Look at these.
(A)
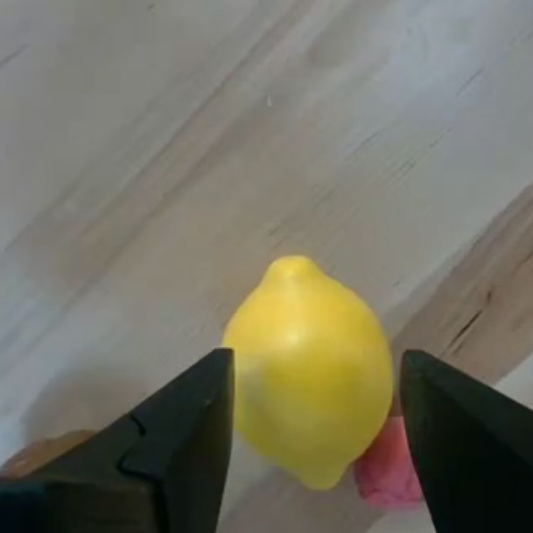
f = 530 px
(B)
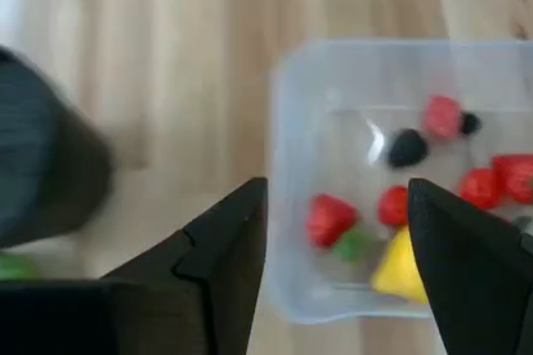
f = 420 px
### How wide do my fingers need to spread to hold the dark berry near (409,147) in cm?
2.6

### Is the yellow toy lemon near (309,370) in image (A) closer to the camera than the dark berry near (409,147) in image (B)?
Yes.

